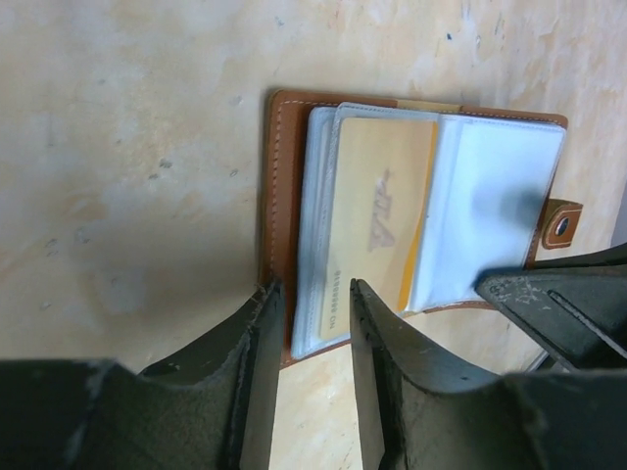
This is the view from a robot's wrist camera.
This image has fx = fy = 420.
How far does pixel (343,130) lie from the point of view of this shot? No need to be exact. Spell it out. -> fifteen centimetres
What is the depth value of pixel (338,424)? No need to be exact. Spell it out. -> twenty-one centimetres
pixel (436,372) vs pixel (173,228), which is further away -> pixel (173,228)
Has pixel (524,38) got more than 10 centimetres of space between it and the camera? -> yes
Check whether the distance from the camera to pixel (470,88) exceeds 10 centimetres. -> yes
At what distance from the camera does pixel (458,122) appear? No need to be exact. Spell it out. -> eighteen centimetres
